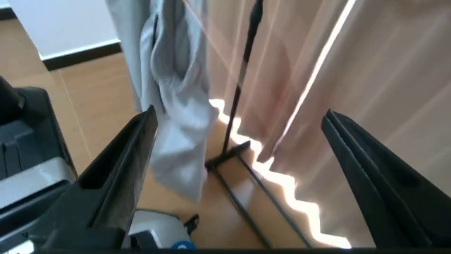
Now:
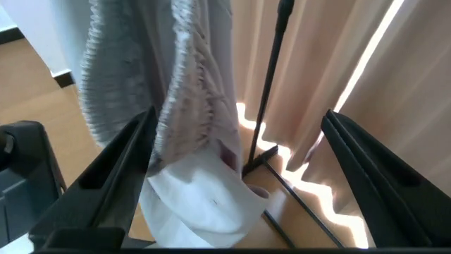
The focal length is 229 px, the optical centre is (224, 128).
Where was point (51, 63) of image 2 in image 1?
[40, 46]
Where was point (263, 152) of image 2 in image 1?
[236, 146]
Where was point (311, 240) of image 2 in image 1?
[272, 224]
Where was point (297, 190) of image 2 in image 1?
[264, 180]
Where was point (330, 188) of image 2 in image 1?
[293, 178]
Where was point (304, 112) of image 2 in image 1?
[272, 109]
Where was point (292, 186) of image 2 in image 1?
[260, 177]
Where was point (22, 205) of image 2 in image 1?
[31, 148]
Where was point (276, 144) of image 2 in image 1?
[249, 139]
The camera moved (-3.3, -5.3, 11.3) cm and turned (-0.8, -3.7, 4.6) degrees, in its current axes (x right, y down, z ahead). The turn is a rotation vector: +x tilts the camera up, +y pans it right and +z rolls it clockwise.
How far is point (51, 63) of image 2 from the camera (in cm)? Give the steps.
Match in image 1: (40, 46)
Lens distortion: small
Without the rotation = (40, 46) rotated by (0.8, 3.7, -4.6) degrees = (57, 60)
Disparity in x = 57 − 51 = 6 px, too small to triangulate
Depth ≈ 154.2 cm
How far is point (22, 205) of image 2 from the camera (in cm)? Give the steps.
Match in image 1: (31, 148)
Lens distortion: small
Without the rotation = (31, 148) rotated by (0.8, 3.7, -4.6) degrees = (57, 158)
Disparity in y = 158 − 205 = -47 px
Pixels from centre = 158 − 128 = 30 px
Depth = (focal length × move down − pixels from centre × move ahead) / disparity = (229 × (-5.3) − 30 × 11.3) / (-47) = (-1213.7 − 339) / (-47) = -1552.7 / (-47) = 33.0 cm
